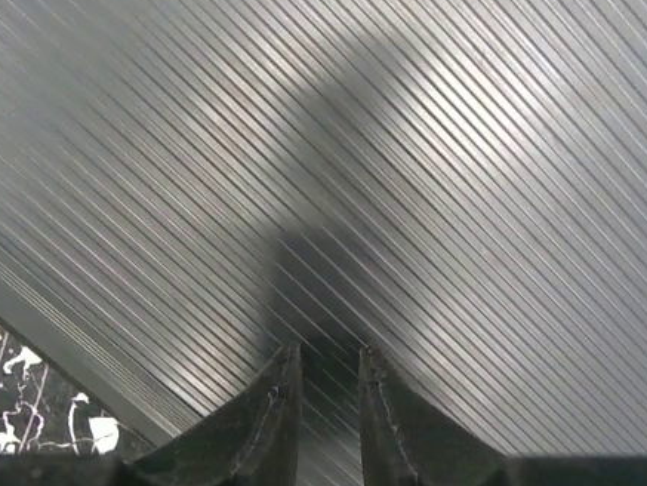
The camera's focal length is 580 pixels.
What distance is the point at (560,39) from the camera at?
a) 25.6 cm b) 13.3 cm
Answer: b)
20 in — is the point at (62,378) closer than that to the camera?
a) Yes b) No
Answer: a)
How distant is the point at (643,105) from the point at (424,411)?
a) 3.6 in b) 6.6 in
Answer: a)
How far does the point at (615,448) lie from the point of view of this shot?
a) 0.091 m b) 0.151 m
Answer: b)
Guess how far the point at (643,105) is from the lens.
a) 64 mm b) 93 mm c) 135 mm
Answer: c)
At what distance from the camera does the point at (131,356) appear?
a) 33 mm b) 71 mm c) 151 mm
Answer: c)
